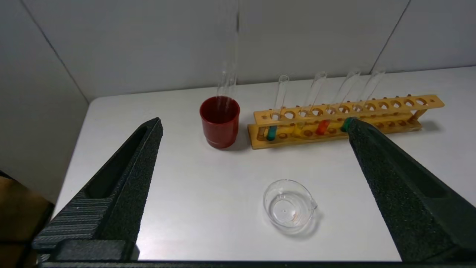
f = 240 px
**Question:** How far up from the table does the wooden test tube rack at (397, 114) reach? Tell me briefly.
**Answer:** It stands 84 millimeters high.

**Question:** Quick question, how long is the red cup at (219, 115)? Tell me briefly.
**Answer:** Around 111 millimeters long.

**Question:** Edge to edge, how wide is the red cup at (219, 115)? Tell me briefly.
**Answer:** I'd put it at 72 millimeters.

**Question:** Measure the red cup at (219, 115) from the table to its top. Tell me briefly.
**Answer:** I'd say 81 millimeters.

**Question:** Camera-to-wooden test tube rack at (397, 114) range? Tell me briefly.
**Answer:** Roughly 549 millimeters.

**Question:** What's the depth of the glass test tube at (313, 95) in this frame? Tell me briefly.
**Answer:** Close to 622 millimeters.

